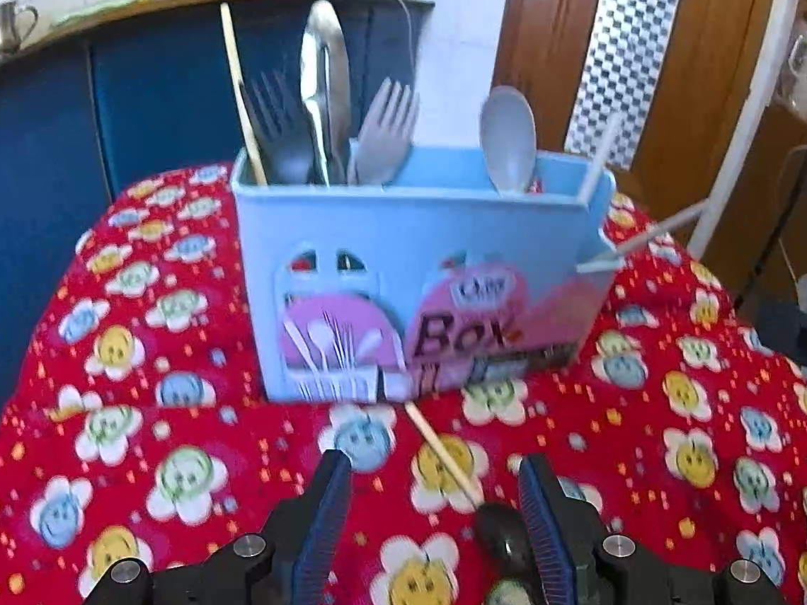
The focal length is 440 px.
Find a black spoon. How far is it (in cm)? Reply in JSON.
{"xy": [502, 530], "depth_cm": 16.6}
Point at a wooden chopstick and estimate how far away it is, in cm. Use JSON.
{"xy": [226, 15], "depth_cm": 15.2}
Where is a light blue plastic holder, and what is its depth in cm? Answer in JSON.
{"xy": [384, 245], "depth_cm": 16.5}
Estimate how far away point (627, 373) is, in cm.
25.1
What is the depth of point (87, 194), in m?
0.474
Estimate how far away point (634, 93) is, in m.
1.183
